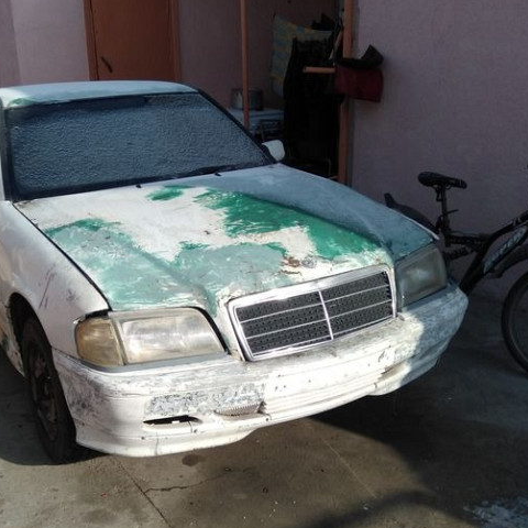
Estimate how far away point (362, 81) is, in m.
5.531
